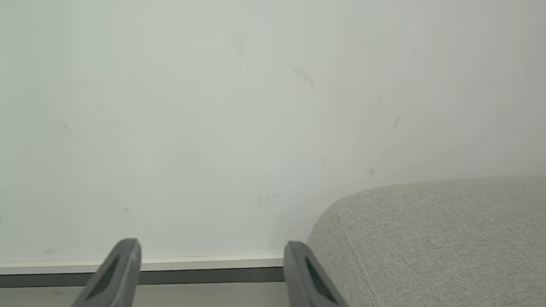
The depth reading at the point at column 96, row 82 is 24.7 in.
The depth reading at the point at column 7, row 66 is 23.7 in.
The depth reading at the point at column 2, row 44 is 23.2 in.
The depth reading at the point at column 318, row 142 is 27.5 in.
